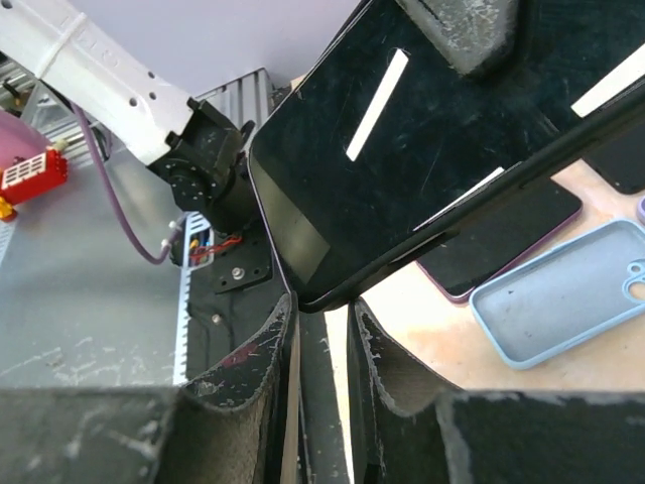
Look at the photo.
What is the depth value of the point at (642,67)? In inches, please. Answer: It's roughly 3.0 in from the lens.
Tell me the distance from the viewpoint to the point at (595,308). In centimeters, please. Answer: Somewhere near 32.8 cm.
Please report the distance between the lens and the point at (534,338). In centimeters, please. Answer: Approximately 33.4 cm.
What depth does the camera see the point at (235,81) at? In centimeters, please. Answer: Roughly 72.8 cm.
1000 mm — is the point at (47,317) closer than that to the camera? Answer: yep
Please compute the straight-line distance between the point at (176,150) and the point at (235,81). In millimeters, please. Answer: About 377 mm, straight-line.
